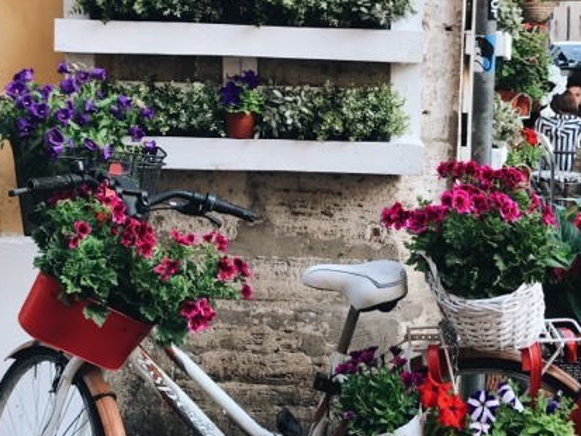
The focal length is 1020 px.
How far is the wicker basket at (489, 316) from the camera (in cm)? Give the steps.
Edges: (436, 302), (545, 323)
Physical size ≈ 32.3 cm
Apparent size = √((545 − 436)² + (323 − 302)²) = 111 px
Depth = focal length × physical size ÷ apparent size = 1020 × 32.3 ÷ 111 = 296.8 cm
